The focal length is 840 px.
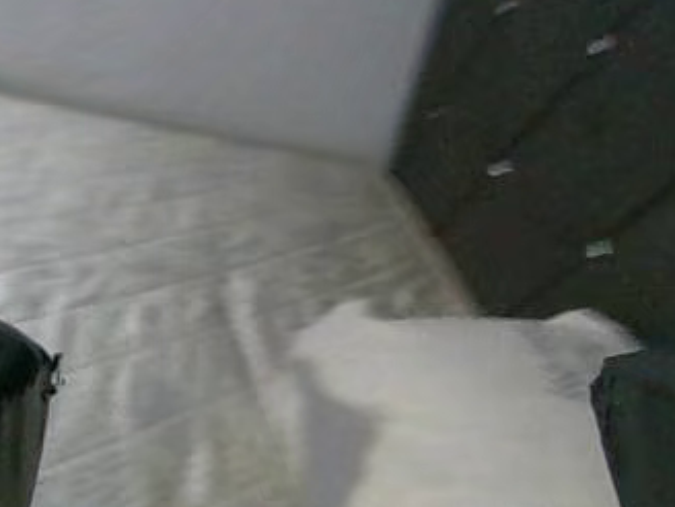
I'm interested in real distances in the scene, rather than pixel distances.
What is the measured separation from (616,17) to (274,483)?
23.36 inches

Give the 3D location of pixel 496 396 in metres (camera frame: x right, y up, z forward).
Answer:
(0.108, -0.099, 0.582)

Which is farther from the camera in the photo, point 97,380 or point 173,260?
point 173,260

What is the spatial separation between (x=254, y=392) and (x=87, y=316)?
0.612ft

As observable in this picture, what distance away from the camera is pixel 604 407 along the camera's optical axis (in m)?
0.11

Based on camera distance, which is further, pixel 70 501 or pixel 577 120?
pixel 577 120

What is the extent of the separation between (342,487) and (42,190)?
26.48 inches

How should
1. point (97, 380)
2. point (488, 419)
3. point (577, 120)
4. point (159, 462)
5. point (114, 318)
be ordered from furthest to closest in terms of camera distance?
point (577, 120) > point (114, 318) > point (97, 380) > point (159, 462) > point (488, 419)

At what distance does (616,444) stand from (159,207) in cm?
104.5

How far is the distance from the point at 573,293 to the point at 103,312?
479 mm

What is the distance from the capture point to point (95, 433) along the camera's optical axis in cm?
66.2

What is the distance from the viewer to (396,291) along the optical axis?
3.535 ft

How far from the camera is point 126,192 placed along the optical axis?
1124 millimetres

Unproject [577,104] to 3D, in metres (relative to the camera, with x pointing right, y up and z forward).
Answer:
(0.255, 0.158, 0.953)

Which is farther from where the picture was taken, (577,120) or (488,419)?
(577,120)

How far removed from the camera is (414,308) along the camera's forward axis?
1048mm

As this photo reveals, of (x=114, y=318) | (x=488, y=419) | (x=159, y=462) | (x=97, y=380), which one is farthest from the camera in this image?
(x=114, y=318)

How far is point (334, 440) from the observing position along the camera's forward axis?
59.8cm

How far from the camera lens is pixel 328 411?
62.9 cm

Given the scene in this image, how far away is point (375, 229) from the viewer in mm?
1239

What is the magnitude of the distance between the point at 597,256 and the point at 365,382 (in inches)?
13.37

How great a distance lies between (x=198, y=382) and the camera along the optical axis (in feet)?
2.54

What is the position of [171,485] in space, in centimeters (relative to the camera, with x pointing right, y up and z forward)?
(-12.9, -18.0, 63.4)
